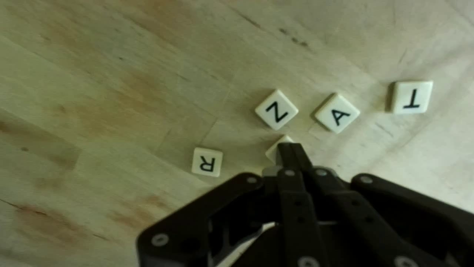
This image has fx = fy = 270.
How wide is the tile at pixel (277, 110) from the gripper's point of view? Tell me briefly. That'd be about 19 mm.
